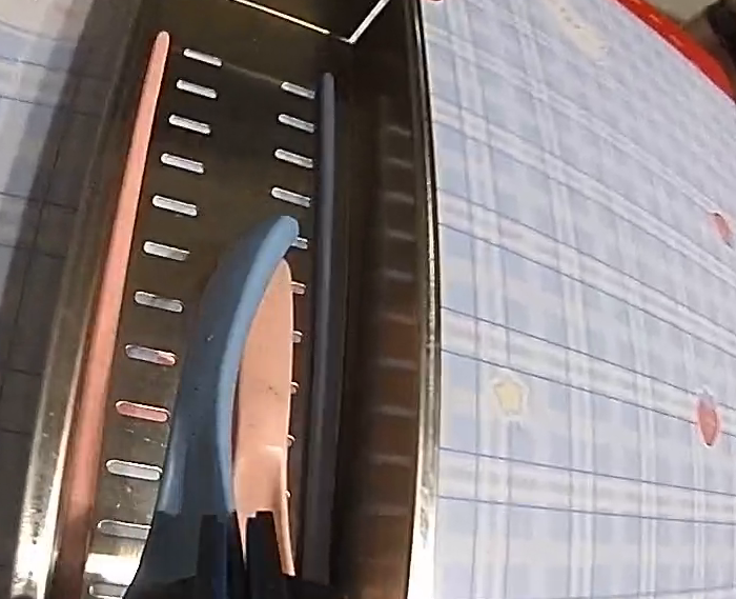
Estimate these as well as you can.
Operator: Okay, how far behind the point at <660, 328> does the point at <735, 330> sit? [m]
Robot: 0.057
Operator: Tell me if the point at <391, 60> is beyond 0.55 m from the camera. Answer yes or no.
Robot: No
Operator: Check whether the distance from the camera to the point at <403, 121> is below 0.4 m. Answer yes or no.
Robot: Yes
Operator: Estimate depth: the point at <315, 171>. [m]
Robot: 0.222
